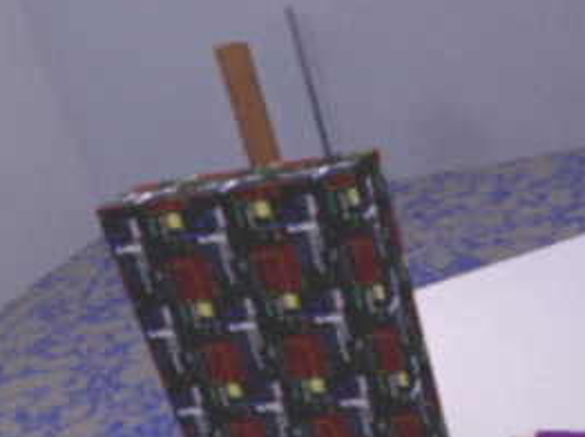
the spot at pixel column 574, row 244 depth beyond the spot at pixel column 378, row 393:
20.6 inches
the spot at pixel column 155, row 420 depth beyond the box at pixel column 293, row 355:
70.6 inches
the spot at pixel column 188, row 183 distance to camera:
24.2 inches
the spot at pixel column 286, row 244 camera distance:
22.1 inches
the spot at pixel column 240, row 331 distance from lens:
23.7 inches
